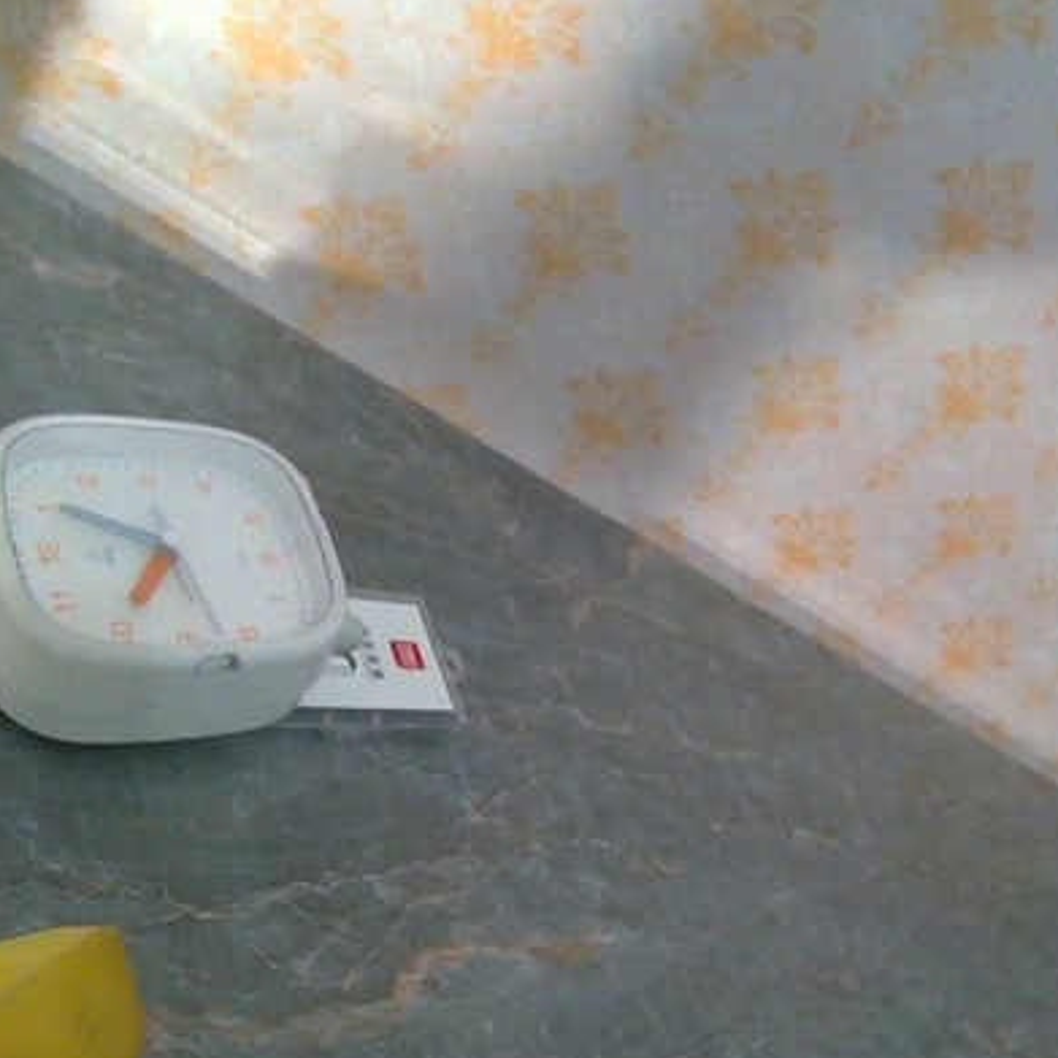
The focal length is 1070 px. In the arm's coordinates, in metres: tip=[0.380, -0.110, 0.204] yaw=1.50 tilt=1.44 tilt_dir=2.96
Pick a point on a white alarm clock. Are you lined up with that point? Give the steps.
White alarm clock: pixel (152, 572)
Spot straight below the gripper: below the image
Gap right in the image ~ -0.052 m
Gap up in the image ~ 0.175 m
Image right, in the arm's axes = (cos(yaw), sin(yaw)) = (cos(1.50), sin(1.50)) = (0.071, 0.997)
Image up, in the arm's axes = (-sin(yaw), cos(yaw)) = (-0.997, 0.071)
Move = gap right * image right + gap up * image up = -0.052 * (0.071, 0.997) + 0.175 * (-0.997, 0.071) = (-0.178, -0.039) m
Target = tip + move = (0.380, -0.110) + (-0.178, -0.039) = (0.202, -0.149) m
Length of the move = sqrt((-0.178)**2 + (-0.039)**2) = 0.182 m
Lined up (within 0.02 m)? 0.182 >= 0.02, so no
